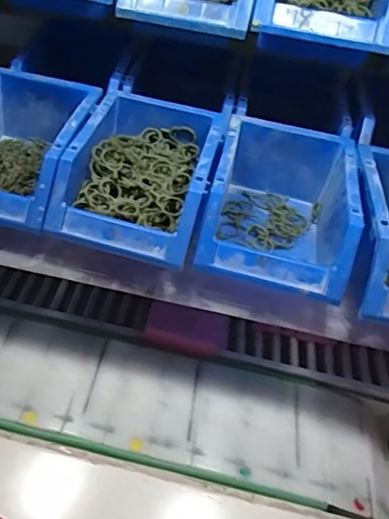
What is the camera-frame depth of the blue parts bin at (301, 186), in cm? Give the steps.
Edge pixels: (308, 129), (266, 285)
Physical size parallel to the image plane ≈ 14.8 cm
Size in the image = √((308 − 266)² + (285 − 129)²) = 162 px
Focal length ≈ 520 px
Distance = focal length × physical size / size in the image = 520 × 14.8 / 162 = 47.5 cm
